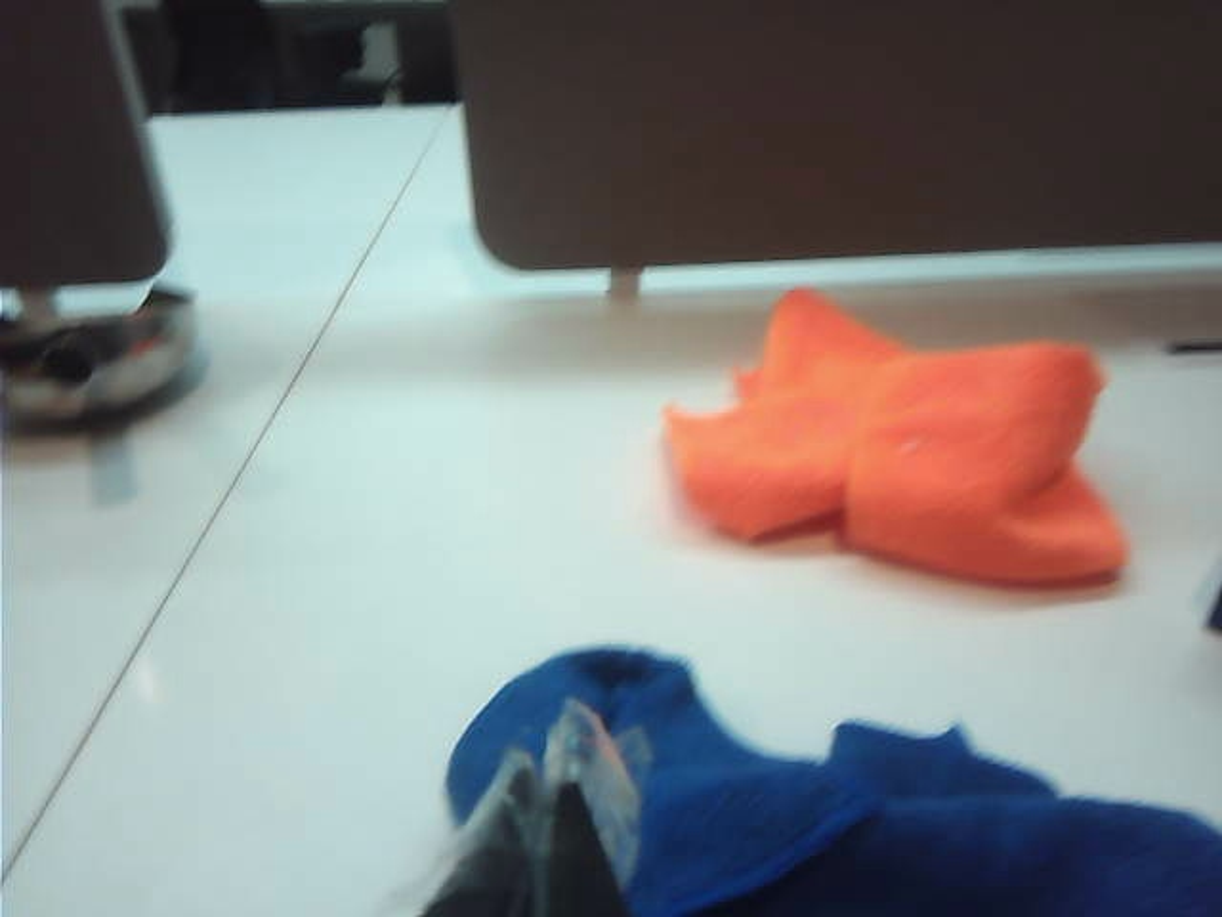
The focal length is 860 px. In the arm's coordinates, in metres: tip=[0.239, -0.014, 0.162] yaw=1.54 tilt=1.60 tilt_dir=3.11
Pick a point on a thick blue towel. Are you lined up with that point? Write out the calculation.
Thick blue towel: pixel (902, 826)
Where the gripper would land if lowered straight down: below the picture
Error right in the picture ≈ 0.071 m
Error up in the picture ≈ 0.080 m
Picture right, in the arm's axes = (cos(yaw), sin(yaw)) = (cos(1.54), sin(1.54)) = (0.031, 1.000)
Picture up, in the arm's axes = (-sin(yaw), cos(yaw)) = (-1.000, 0.031)
Move = error right × picture right + error up × picture up = 0.071 × (0.031, 1.000) + 0.080 × (-1.000, 0.031) = (-0.078, 0.073) m
Goal = tip + move = (0.239, -0.014) + (-0.078, 0.073) = (0.161, 0.059) m
Length of the move = √((-0.078)² + 0.073²) = 0.107 m
Lined up (within 0.02 m)? 0.107 ≥ 0.02, so no
